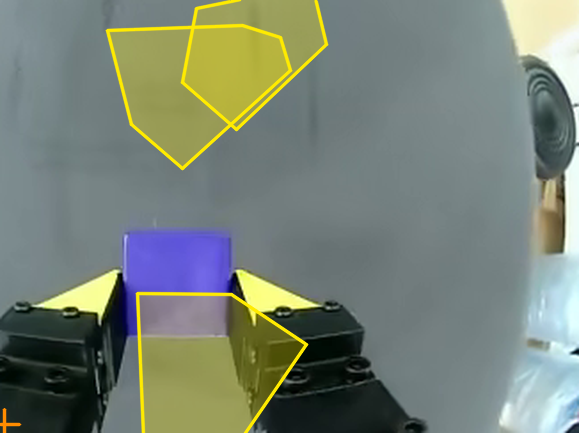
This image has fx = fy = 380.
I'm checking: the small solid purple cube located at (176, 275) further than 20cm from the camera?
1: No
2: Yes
1: No
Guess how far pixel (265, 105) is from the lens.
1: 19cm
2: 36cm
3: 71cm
1: 19cm
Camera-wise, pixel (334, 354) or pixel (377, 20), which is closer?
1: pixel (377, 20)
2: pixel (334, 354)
2: pixel (334, 354)
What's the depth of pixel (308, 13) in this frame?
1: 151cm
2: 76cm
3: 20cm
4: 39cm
3: 20cm
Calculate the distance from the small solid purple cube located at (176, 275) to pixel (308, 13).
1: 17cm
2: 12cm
1: 17cm
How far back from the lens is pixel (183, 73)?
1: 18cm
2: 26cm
1: 18cm
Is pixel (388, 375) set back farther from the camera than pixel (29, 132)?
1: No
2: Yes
2: Yes
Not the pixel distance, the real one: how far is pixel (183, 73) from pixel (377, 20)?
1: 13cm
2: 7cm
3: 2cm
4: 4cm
1: 13cm
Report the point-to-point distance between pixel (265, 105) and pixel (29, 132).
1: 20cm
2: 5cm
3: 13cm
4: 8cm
3: 13cm
